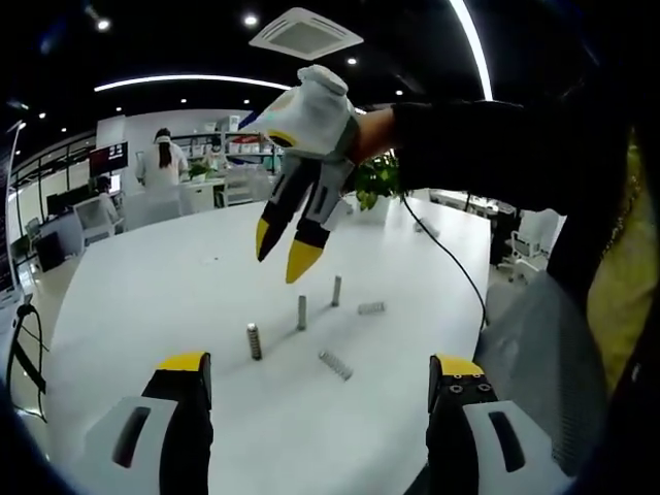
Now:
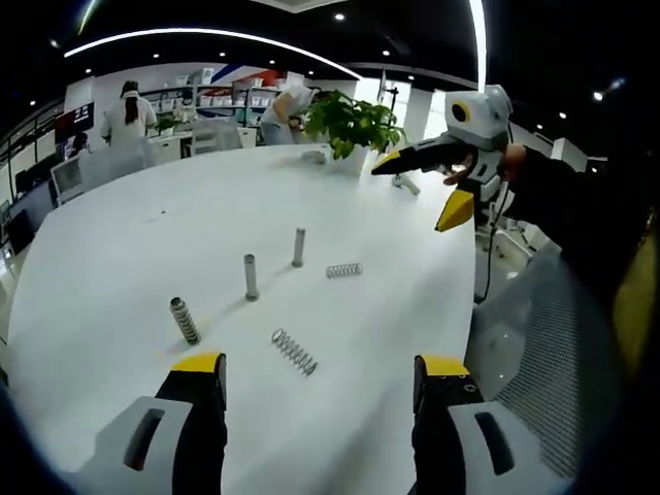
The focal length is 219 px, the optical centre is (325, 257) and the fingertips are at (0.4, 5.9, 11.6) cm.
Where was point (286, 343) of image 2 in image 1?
[329, 359]
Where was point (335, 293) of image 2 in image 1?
[366, 325]
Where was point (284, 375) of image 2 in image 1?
[328, 382]
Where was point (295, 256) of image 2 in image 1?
[334, 297]
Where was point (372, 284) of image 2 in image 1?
[397, 317]
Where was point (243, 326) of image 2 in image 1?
[296, 348]
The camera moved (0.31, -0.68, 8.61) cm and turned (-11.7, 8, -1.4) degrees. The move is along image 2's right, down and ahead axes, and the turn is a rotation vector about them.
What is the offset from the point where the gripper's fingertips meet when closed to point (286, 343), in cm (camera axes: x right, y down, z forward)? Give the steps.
Match in image 1: (329, 359)
Lens distortion: too large to triangulate
Estimated depth ~ 20.5 cm
Right of the camera ~ -3.9 cm
Down from the camera ~ 8.7 cm
From the fingertips = (right, down, depth) - fingertips = (-3.9, 8.7, 20.5) - (0.4, 5.9, 11.6) = (-4.3, 2.8, 8.9) cm
Between the fingers? no
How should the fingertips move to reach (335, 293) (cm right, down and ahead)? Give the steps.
Match in image 1: (366, 325)
Lens distortion: too large to triangulate
Estimated depth ~ 27.5 cm
Right of the camera = (x - centre x) * depth / focal length = (335 - 325) * 27.5 / 219 = 1.3 cm
Down from the camera = (y - centre y) * depth / focal length = (293 - 257) * 27.5 / 219 = 4.5 cm
From the fingertips = (right, down, depth) - fingertips = (1.3, 4.5, 27.5) - (0.4, 5.9, 11.6) = (0.9, -1.4, 15.9) cm
Between the fingers? no
